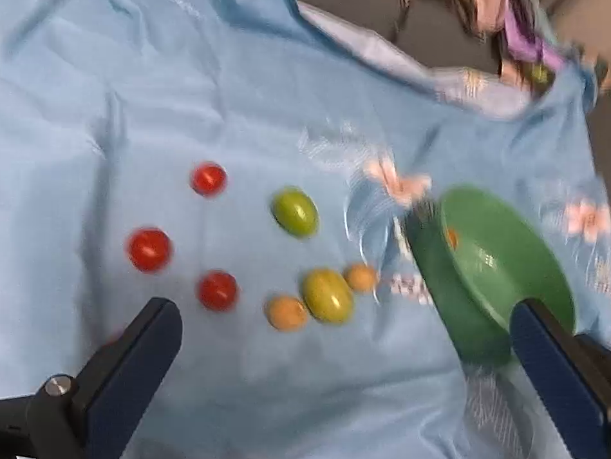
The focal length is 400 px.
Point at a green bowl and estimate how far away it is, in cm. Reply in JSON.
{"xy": [498, 266], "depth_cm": 47.2}
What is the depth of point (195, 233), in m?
0.293
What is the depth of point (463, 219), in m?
0.454
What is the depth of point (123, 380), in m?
0.069
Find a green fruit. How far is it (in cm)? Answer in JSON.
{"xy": [326, 292], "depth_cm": 29.3}
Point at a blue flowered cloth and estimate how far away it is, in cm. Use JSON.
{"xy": [18, 120], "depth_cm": 22.4}
